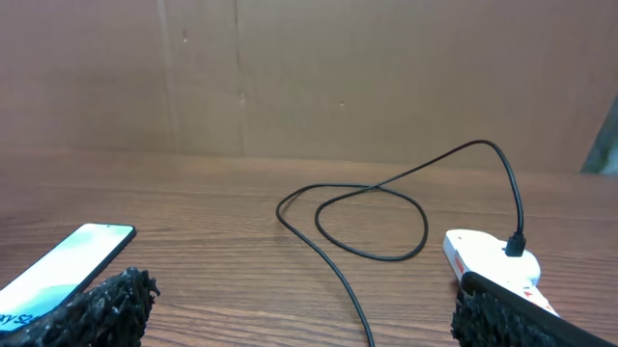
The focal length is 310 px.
The camera sees the point at (514, 148) at a depth of 587 mm.
The distance separating the point at (514, 148) and the point at (142, 71) is roughly 720 mm.
The estimated depth of the point at (194, 284) from the camera is 333 mm.
The point at (142, 71) sits 593 mm from the camera.
